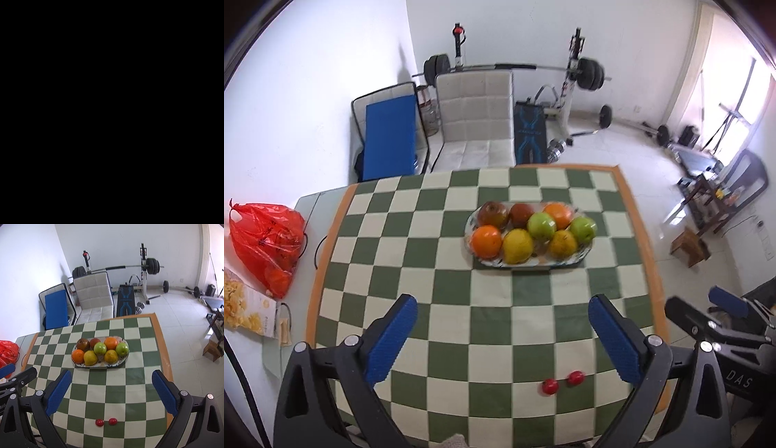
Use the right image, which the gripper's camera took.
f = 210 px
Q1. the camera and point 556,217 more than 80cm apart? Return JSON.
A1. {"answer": false}

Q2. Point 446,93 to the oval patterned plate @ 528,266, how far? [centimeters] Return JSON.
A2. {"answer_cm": 96.8}

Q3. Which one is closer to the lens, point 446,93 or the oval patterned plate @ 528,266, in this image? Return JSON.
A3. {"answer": "oval patterned plate @ 528,266"}

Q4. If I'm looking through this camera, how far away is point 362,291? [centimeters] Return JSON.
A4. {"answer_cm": 39.0}

